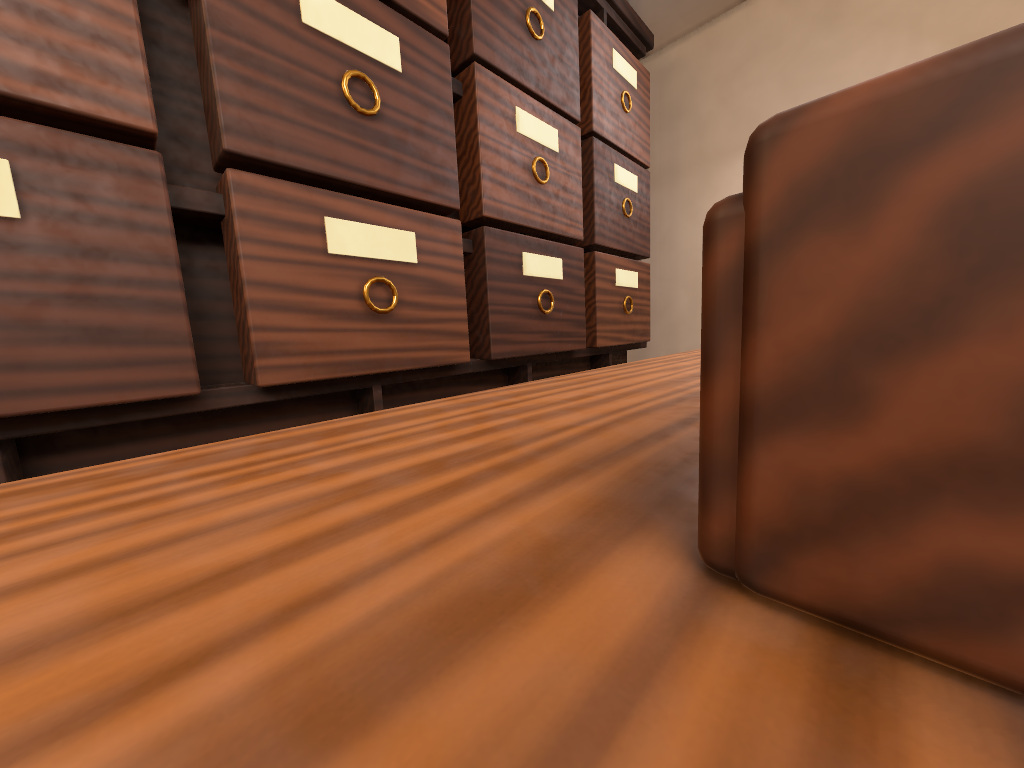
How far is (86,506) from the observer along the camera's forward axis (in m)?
0.259

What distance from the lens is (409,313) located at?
112.9 centimetres

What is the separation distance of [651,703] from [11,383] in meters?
1.005

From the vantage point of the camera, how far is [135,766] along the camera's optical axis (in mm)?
94

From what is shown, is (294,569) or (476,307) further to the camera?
(476,307)

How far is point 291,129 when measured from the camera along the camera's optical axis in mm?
879

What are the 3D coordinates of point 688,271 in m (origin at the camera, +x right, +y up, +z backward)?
(1.219, 0.777, -2.574)

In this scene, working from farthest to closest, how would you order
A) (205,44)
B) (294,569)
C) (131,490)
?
(205,44), (131,490), (294,569)

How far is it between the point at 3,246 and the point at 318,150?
1.933 feet

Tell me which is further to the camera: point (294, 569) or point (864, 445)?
point (294, 569)

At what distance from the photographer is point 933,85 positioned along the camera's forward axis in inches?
3.66

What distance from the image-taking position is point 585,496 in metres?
0.234

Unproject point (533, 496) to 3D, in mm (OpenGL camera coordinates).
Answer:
(14, -72, -238)

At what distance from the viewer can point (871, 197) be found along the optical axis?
0.103 meters

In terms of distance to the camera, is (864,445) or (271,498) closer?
(864,445)

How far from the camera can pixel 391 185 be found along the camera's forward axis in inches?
41.92

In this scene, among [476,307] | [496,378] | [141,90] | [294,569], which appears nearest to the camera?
[294,569]

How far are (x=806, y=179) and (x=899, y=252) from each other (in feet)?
0.107

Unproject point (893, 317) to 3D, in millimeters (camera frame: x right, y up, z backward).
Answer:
(106, 18, -103)

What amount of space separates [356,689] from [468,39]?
170.0 cm

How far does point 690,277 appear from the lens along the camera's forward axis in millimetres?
2570

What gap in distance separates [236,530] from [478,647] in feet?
0.564

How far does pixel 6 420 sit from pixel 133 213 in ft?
1.394
